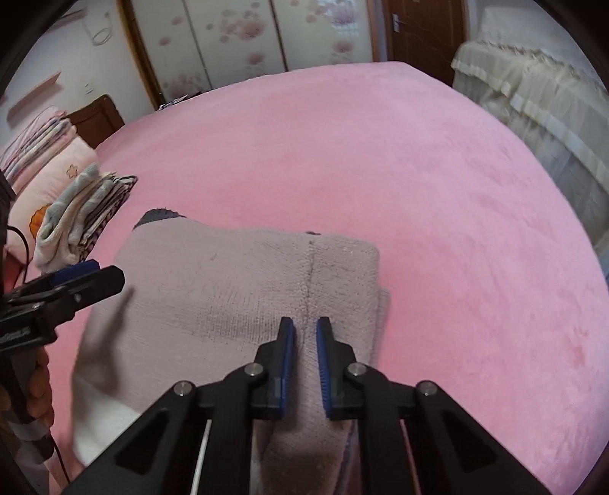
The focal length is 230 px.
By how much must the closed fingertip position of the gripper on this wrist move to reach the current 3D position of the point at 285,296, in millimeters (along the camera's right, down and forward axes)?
(-13, -18, 1)

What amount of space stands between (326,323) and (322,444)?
6.1 cm

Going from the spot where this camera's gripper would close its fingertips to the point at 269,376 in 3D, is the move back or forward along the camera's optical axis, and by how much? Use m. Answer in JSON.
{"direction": "back", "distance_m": 0.054}

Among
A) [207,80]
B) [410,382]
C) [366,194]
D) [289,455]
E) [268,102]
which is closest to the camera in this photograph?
[289,455]

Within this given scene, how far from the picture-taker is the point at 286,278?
0.451 feet

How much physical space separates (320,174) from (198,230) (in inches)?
5.83

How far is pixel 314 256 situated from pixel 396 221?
95 millimetres

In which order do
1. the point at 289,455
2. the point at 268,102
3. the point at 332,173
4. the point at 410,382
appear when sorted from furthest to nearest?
the point at 268,102 → the point at 332,173 → the point at 410,382 → the point at 289,455

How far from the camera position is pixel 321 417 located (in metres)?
0.09

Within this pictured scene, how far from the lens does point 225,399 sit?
0.199ft

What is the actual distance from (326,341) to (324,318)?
20mm

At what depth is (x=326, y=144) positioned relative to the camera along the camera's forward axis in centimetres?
29.4

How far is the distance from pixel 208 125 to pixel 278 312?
0.61 meters

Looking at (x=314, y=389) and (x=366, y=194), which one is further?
(x=366, y=194)

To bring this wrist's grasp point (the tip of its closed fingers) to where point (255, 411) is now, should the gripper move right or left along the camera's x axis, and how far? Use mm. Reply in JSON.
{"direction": "left", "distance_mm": 17}

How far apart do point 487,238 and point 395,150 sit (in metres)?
0.16

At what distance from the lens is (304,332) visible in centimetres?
11.8

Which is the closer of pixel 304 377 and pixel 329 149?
pixel 304 377

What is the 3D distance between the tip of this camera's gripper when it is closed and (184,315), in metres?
0.08

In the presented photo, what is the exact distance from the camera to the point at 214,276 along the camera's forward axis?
149mm

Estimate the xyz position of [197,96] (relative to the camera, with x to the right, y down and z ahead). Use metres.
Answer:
(-0.666, -1.027, 1.041)

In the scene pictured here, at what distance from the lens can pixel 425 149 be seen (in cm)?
25.4

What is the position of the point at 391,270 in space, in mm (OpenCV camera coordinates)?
(64, 5, 166)

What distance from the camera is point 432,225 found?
0.599 feet

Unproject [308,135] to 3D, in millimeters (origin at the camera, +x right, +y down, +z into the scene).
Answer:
(5, -199, 323)

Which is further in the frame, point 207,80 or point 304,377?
point 207,80

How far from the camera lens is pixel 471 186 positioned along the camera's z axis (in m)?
0.20
